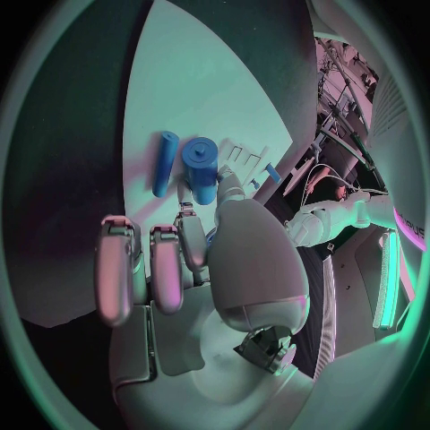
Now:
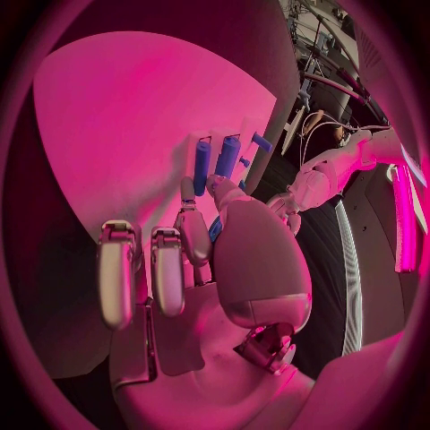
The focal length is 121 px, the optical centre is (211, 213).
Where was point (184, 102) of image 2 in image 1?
[233, 112]
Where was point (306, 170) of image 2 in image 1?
[305, 212]
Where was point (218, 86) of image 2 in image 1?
[257, 112]
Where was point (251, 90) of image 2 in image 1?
[276, 126]
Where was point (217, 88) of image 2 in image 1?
[256, 113]
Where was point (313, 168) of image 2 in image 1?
[312, 212]
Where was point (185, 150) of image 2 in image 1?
[221, 149]
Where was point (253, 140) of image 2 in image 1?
[267, 168]
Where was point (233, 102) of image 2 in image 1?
[262, 130]
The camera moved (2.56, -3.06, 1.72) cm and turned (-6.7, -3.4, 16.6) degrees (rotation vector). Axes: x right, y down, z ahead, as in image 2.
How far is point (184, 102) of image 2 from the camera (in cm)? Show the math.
Same point in image 1: (233, 112)
Lens distortion: too large to triangulate
Depth: about 8.5 cm
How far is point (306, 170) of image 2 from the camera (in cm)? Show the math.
Same point in image 1: (305, 212)
Lens distortion: too large to triangulate
Depth: about 28.5 cm
